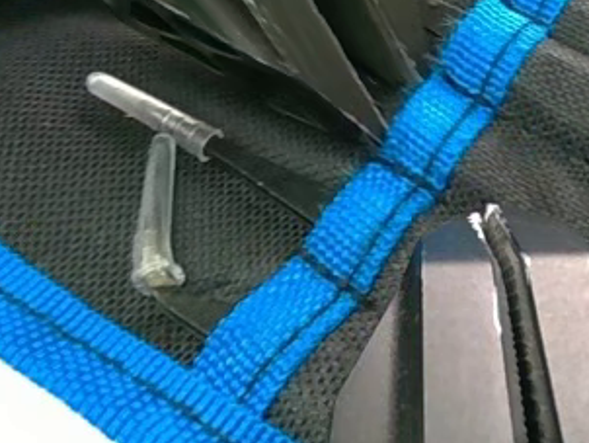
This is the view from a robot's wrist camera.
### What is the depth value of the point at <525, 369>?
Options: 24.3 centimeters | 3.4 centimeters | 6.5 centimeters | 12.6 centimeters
6.5 centimeters

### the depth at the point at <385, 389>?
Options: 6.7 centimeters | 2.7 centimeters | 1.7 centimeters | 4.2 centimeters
6.7 centimeters

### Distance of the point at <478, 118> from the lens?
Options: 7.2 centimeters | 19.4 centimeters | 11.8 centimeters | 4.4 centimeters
11.8 centimeters

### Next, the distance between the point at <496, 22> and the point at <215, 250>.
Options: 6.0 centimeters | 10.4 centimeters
6.0 centimeters

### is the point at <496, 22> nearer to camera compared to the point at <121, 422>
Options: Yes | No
No

